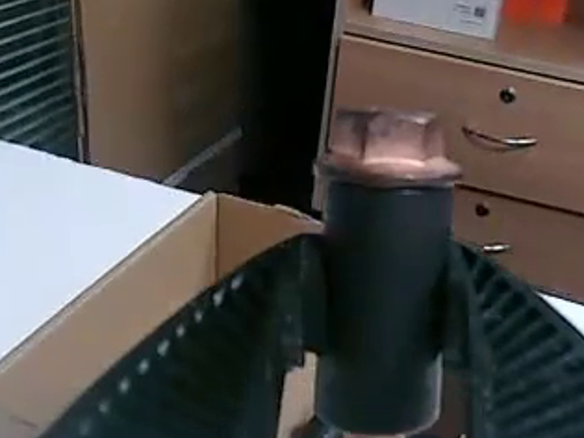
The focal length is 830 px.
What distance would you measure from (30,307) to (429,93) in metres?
0.910

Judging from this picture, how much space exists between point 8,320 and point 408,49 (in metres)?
0.908

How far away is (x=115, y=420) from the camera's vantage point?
0.096 metres

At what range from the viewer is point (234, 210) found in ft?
1.357

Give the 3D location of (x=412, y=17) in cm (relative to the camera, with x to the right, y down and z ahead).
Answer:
(18.3, -30.9, 125.6)

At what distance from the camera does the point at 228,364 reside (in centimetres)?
10.4

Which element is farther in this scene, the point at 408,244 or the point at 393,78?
the point at 393,78

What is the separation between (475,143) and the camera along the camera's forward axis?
121.4 cm

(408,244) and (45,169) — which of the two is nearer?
(408,244)

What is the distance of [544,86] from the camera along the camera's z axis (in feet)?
3.745

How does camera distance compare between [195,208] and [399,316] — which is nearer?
[399,316]

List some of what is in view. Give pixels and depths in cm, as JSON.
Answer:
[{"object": "sleeved bolt", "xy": [382, 342], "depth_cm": 12.6}]

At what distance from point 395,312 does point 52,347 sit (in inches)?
8.71

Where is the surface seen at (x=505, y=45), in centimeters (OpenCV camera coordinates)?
(31.3, -25.5, 119.3)

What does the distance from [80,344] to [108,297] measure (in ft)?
0.069

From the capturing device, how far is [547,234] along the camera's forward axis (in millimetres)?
1234

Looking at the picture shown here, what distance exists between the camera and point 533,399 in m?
0.093

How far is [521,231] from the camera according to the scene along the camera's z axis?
4.095 ft
